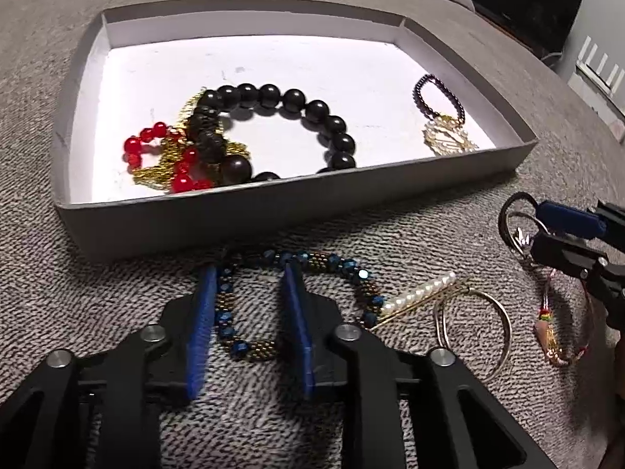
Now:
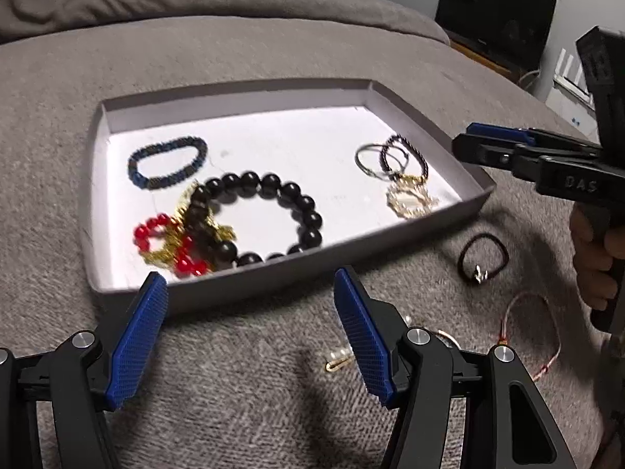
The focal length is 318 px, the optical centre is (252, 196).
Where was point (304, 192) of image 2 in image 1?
[333, 113]
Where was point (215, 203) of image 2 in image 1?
[227, 117]
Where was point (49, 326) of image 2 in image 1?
[11, 261]
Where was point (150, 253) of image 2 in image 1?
[141, 170]
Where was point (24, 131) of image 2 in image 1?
[18, 52]
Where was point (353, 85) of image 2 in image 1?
[384, 19]
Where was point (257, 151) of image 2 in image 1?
[279, 69]
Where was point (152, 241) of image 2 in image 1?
[145, 156]
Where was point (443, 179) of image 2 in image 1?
[480, 128]
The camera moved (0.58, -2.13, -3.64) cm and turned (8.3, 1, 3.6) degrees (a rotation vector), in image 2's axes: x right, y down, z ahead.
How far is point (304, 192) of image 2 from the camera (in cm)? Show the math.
Same point in image 1: (333, 113)
Lens distortion: small
Corrected for the turn = (333, 113) rotated by (-8.3, -1, -3.6) degrees = (321, 156)
Parallax in y = 156 - 192 = -36 px
Pixels from centre = 156 - 196 = -40 px
Depth = (focal length * move down - pixels from centre * move ahead) / parallax = (318 * (-2.13) - (-40) * (-3.64)) / (-36) = (-677.34 - 145.6) / (-36) = -822.94 / (-36) = 22.9 cm
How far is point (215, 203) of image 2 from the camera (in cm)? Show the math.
Same point in image 1: (227, 117)
Lens distortion: small
Corrected for the turn = (227, 117) rotated by (-8.3, -1, -3.6) degrees = (219, 166)
Parallax in y = 166 - 203 = -37 px
Pixels from centre = 166 - 196 = -30 px
Depth = (focal length * move down - pixels from centre * move ahead) / parallax = (318 * (-2.13) - (-30) * (-3.64)) / (-37) = (-677.34 - 109.2) / (-37) = -786.54 / (-37) = 21.3 cm
